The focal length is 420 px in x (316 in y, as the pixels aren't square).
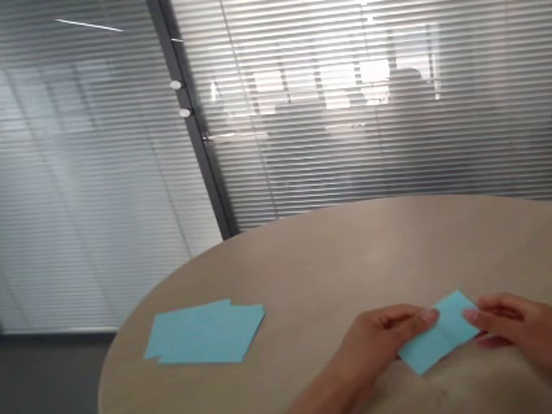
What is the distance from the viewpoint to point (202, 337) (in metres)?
0.579

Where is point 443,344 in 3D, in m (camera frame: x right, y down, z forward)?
(0.165, 0.178, 0.402)

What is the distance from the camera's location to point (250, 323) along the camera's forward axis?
59.3 centimetres

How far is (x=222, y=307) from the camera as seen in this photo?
2.106 ft

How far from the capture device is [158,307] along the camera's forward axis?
68.3 centimetres

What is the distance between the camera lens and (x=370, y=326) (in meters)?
0.405

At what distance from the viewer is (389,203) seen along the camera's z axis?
100.7cm

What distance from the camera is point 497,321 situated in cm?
36.9

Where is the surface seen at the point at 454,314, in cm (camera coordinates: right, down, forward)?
(17.8, 14.2, 40.4)

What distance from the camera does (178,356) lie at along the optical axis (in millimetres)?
553

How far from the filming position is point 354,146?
2315 millimetres
